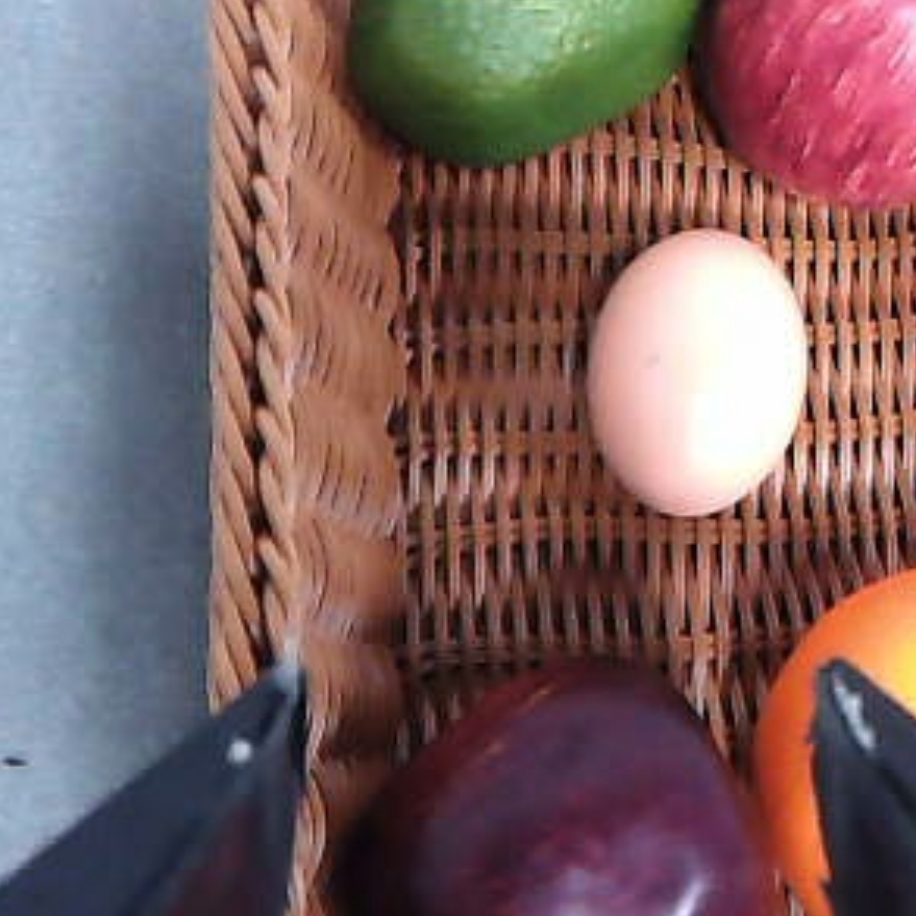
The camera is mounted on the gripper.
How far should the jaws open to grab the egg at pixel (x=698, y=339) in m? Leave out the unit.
0.042
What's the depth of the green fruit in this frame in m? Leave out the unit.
0.273
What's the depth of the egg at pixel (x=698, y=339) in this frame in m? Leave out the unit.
0.272
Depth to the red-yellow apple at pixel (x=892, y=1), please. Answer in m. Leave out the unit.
0.269
